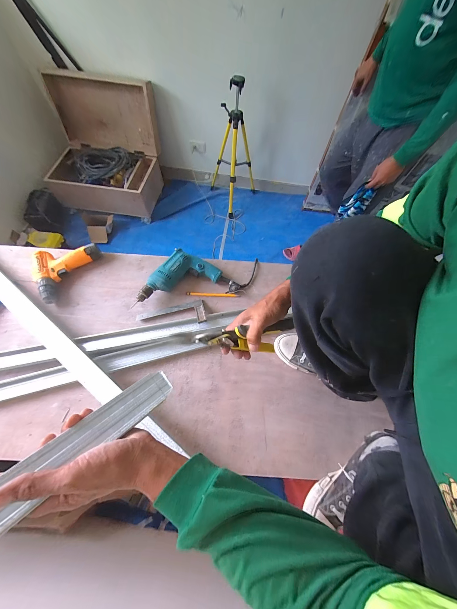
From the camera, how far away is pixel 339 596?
0.197m

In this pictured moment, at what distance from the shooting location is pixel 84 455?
24.2 cm

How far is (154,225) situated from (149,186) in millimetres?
283

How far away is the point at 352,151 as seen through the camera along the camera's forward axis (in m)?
1.051

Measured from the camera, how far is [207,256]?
1.594 meters

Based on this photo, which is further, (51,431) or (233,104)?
(233,104)

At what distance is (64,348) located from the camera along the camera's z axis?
0.556 m

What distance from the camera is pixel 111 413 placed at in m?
0.296

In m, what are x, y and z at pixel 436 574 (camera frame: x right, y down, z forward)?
(0.230, 0.298, 0.234)

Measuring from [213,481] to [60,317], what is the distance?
2.083 ft

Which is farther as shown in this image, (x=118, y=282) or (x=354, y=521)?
(x=118, y=282)

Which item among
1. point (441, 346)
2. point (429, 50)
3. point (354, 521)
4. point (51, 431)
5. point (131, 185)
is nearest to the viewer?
point (441, 346)

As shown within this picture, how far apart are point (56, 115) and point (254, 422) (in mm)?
2159

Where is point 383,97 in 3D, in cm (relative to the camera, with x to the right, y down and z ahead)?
(53.3, -71.5, 73.0)

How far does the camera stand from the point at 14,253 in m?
0.707

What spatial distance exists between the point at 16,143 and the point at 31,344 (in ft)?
5.496

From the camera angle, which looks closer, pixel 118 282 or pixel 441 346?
pixel 441 346

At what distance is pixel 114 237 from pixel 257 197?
1.158 meters

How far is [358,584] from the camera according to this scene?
0.658 feet

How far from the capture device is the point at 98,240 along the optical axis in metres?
1.469

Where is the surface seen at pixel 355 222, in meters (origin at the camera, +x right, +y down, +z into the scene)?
(0.141, -0.091, 0.235)

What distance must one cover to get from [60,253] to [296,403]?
876 mm

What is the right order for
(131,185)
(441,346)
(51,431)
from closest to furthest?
(441,346) < (51,431) < (131,185)
